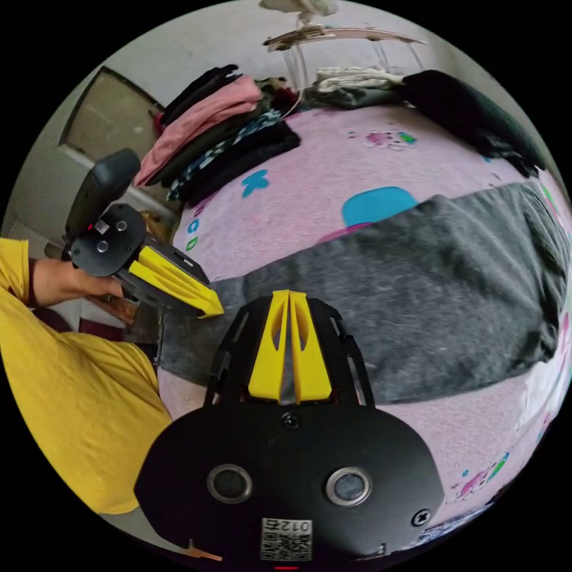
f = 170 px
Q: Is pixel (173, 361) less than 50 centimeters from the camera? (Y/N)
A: Y
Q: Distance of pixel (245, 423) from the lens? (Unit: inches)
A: 1.7 inches
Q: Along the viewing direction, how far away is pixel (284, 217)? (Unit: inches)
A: 9.6 inches
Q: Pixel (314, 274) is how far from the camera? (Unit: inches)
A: 7.2 inches
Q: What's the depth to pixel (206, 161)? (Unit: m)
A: 0.279 meters
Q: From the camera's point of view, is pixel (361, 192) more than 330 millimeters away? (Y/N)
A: N
